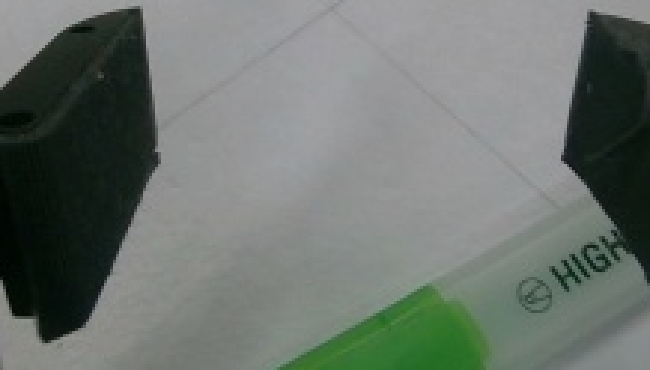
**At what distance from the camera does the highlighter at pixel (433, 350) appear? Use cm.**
13.5 centimetres

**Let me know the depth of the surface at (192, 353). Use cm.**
14.6 centimetres

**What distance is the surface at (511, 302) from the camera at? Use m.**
0.140 metres

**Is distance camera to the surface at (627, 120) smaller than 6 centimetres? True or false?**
false

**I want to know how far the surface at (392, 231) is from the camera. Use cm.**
16.0 centimetres

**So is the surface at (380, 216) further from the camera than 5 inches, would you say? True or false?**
true

